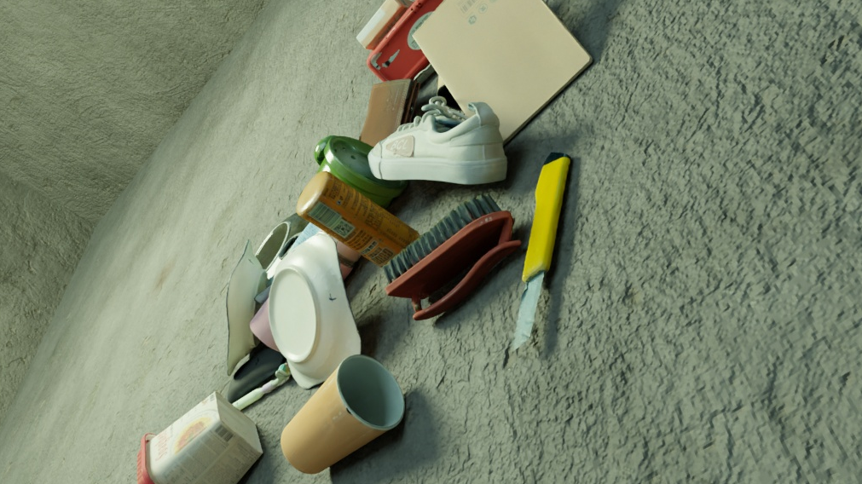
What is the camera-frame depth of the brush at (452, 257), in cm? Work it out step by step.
Edges: (400, 298), (509, 211)
Physical size across the view ≈ 13.6 cm
Size in the image = √((509 - 400)² + (298 - 211)²) = 139 px
Focal length ≈ 780 px
Depth = focal length × physical size / size in the image = 780 × 13.6 / 139 = 76.3 cm
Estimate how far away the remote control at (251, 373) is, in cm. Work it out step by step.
Edges: (274, 350), (231, 403)
Physical size across the view ≈ 9.3 cm
Size in the image = √((274 - 231)² + (403 - 350)²) = 68 px
Depth = focal length × physical size / size in the image = 780 × 9.3 / 68 = 106.7 cm
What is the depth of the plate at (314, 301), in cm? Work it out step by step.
Edges: (291, 248), (325, 380)
Physical size across the view ≈ 15.8 cm
Size in the image = √((325 - 291)² + (380 - 248)²) = 136 px
Depth = focal length × physical size / size in the image = 780 × 15.8 / 136 = 90.6 cm
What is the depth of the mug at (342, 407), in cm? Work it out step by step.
Edges: (389, 372), (294, 468)
Physical size across the view ≈ 13.3 cm
Size in the image = √((389 - 294)² + (468 - 372)²) = 135 px
Depth = focal length × physical size / size in the image = 780 × 13.3 / 135 = 76.8 cm
